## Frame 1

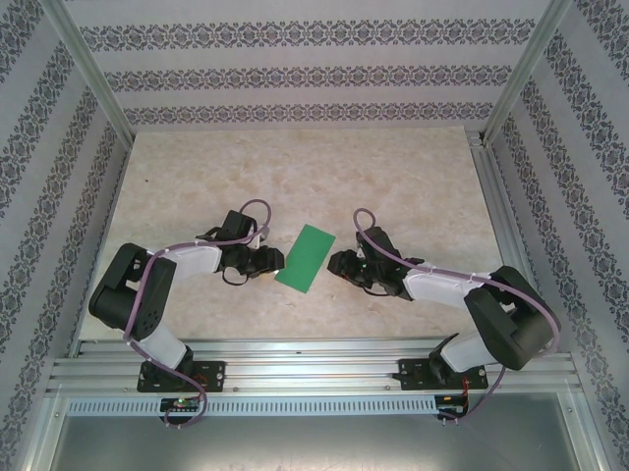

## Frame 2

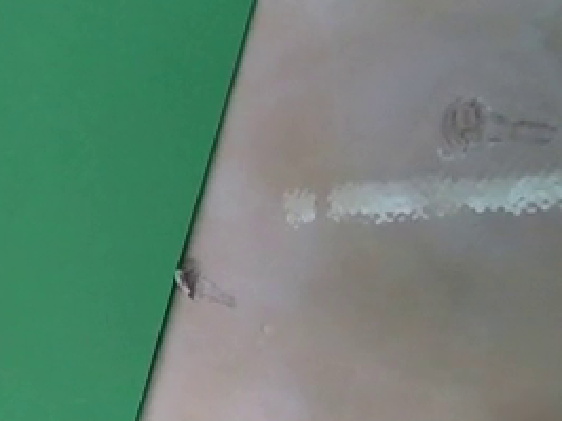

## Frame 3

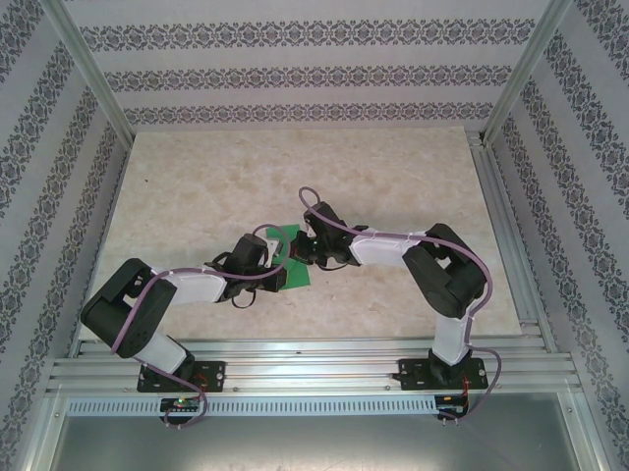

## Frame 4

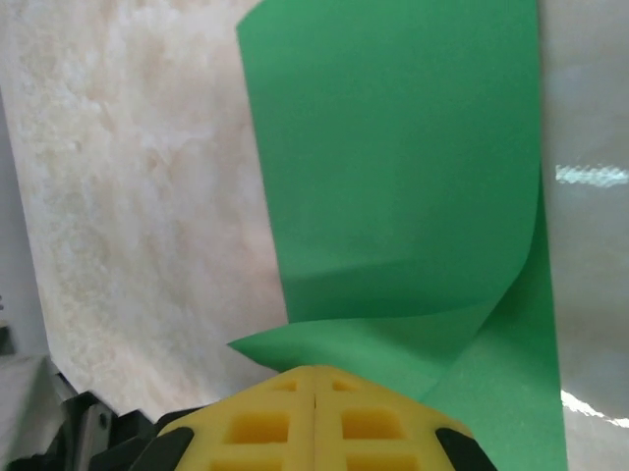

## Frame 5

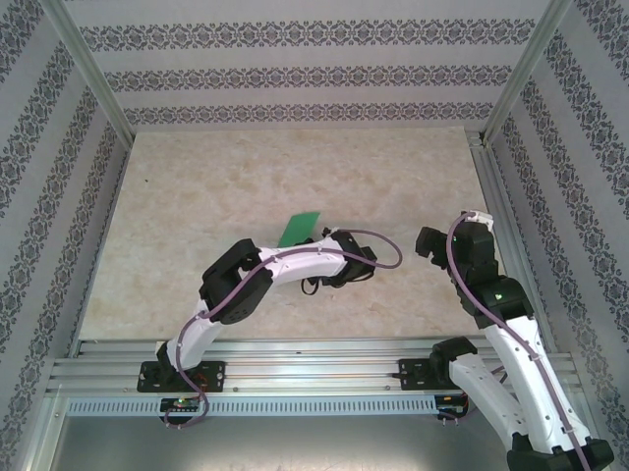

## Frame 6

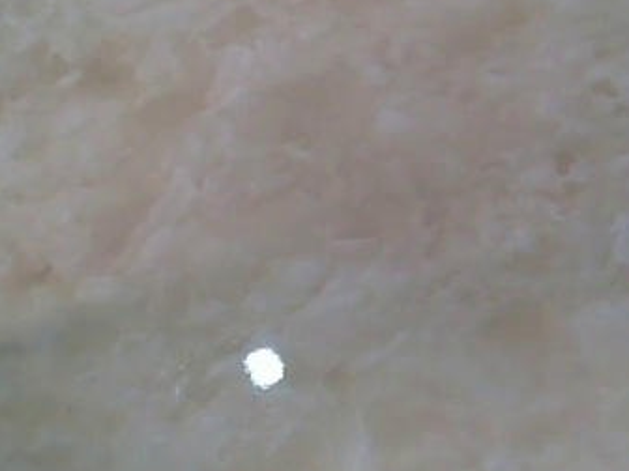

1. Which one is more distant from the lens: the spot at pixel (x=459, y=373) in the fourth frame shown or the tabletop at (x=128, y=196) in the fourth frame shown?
tabletop at (x=128, y=196) in the fourth frame shown
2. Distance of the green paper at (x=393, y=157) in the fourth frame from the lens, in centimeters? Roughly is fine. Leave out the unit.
11
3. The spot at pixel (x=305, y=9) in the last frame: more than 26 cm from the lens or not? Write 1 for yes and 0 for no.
1
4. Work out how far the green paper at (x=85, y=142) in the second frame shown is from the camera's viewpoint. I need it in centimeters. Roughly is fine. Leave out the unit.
15
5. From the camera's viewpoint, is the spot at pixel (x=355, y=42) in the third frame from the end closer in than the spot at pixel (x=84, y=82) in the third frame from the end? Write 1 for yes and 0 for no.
1
